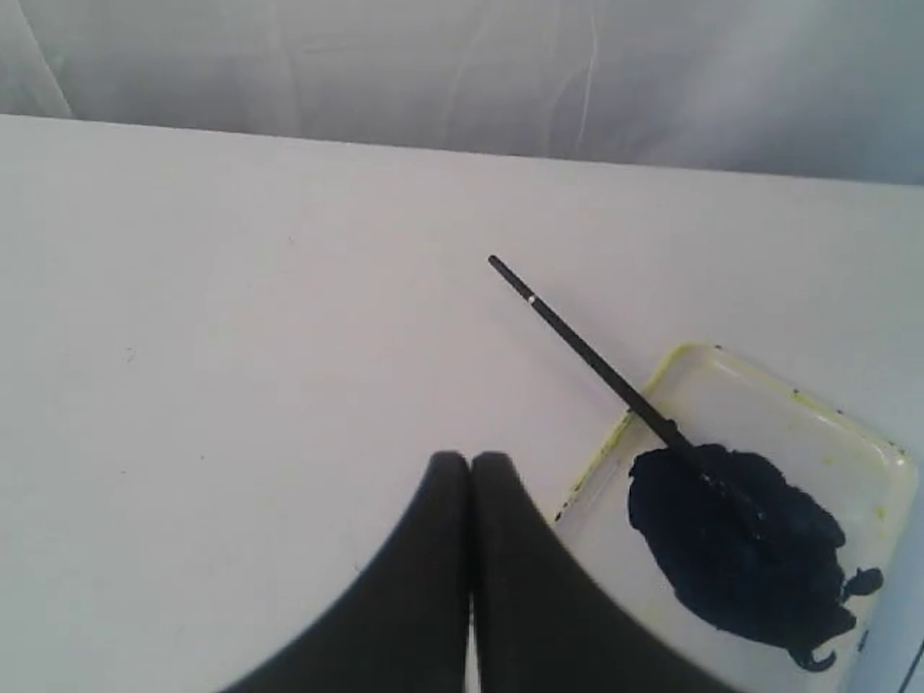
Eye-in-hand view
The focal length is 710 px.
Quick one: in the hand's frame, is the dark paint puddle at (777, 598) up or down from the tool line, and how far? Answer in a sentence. For the arm to point straight at the dark paint puddle at (777, 598), its up/down shift in the end effector's frame is 26.0 cm down.
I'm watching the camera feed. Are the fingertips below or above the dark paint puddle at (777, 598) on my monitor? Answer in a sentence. The fingertips appear above the dark paint puddle at (777, 598) in the frame.
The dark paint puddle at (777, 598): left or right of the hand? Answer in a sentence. To grasp the dark paint puddle at (777, 598), the jaws have to slide right.
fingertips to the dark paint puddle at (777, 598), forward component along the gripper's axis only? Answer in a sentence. The forward offset of the dark paint puddle at (777, 598) from the gripper's fingertips along the gripper's axis is 26.6 cm.
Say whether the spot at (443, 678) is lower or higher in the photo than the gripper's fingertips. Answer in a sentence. In the photo, the spot at (443, 678) appears lower than the gripper's fingertips.
